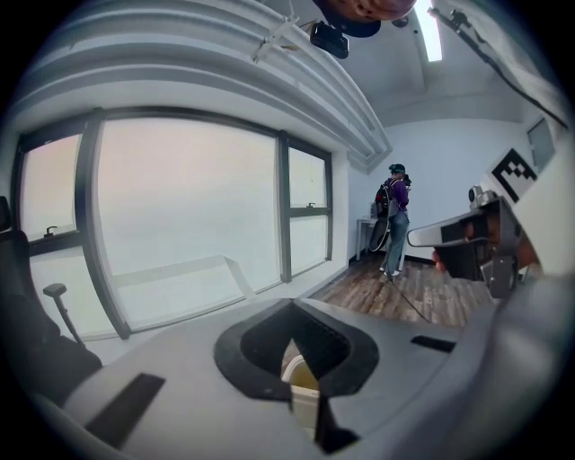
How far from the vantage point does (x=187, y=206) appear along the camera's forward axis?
88.0 centimetres

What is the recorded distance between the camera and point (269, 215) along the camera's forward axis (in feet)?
4.549

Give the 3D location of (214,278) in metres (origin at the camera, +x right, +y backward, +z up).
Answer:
(-0.651, -1.062, -0.427)

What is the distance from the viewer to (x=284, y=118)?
1.037 metres

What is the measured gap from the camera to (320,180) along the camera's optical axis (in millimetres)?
1867

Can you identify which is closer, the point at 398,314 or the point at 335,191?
the point at 398,314

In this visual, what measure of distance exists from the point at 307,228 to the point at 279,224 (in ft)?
1.623

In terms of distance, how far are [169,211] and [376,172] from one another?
3.132 metres

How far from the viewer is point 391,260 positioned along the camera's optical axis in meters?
1.556

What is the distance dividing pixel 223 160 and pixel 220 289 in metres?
1.150

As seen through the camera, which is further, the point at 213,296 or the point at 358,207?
the point at 358,207

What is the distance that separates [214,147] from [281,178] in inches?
27.52

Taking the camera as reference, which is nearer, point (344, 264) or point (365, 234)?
point (344, 264)

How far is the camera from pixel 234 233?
1.162 metres

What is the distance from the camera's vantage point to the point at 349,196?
1833 mm

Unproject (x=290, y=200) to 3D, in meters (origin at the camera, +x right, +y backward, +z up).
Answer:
(0.024, -1.531, 0.342)

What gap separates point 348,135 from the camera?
5.501 feet

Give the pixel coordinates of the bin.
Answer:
(303, 382)
